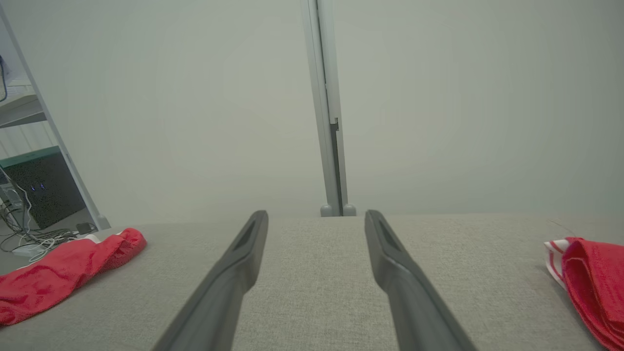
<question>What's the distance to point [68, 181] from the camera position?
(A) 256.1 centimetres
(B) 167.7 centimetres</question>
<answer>B</answer>
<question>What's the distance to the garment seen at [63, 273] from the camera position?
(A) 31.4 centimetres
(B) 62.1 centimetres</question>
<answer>A</answer>
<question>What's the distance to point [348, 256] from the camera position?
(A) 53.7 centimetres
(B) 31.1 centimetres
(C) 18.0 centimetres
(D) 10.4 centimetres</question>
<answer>B</answer>
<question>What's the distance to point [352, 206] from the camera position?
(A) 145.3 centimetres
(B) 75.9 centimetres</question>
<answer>B</answer>
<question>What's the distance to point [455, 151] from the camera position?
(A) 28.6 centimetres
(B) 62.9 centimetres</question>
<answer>B</answer>
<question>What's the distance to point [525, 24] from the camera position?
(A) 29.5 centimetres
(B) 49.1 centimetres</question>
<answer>B</answer>
